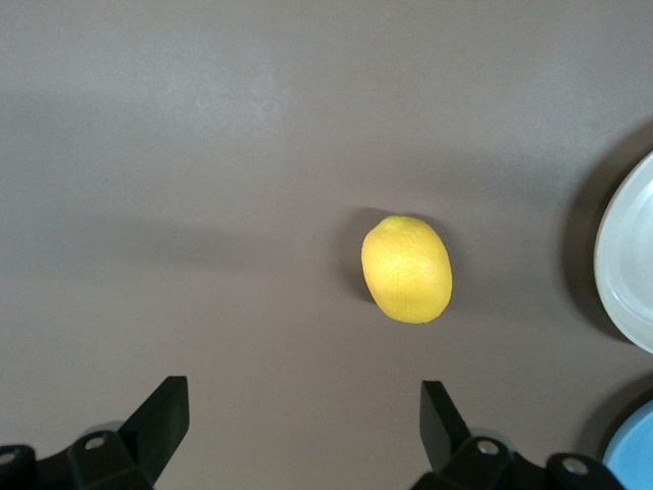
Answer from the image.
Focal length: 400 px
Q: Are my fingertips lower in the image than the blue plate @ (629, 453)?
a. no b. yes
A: a.
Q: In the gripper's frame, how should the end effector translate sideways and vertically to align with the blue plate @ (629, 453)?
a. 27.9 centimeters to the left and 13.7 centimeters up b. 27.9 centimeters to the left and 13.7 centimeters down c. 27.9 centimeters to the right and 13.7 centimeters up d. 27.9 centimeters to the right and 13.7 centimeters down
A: d.
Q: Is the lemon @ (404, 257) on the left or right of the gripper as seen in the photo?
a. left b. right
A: b.
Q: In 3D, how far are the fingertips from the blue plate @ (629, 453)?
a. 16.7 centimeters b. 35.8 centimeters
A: b.
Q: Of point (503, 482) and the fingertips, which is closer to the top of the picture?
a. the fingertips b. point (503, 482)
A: a.
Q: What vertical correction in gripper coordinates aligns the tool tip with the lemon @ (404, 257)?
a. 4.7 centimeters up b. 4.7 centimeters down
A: a.
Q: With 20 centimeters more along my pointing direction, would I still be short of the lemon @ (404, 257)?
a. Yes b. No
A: b.
